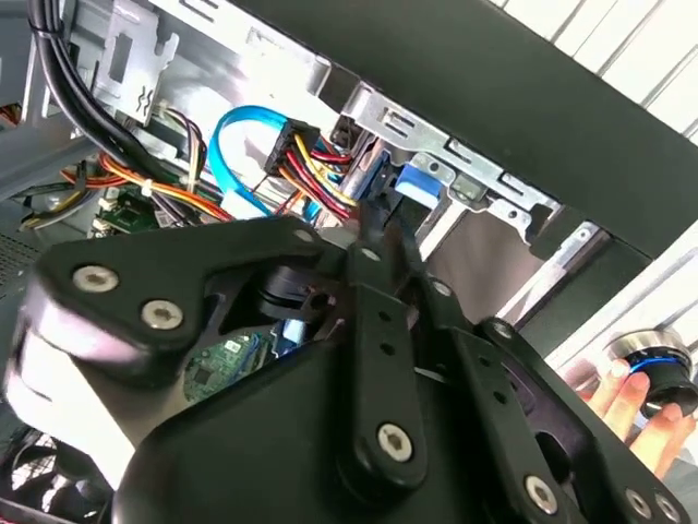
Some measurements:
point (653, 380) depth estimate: 34.6 centimeters
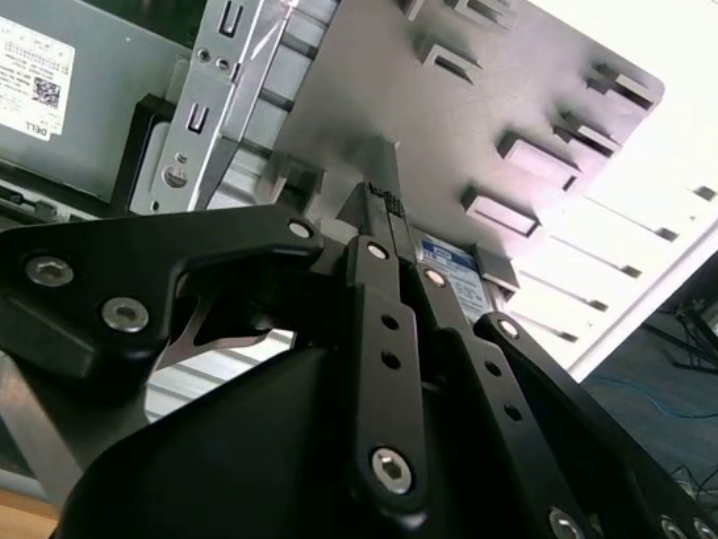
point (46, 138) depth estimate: 20.4 centimeters
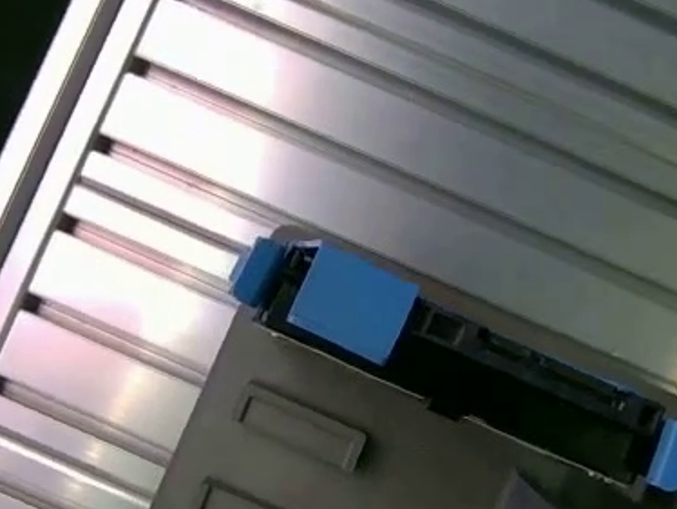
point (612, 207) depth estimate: 32.7 centimeters
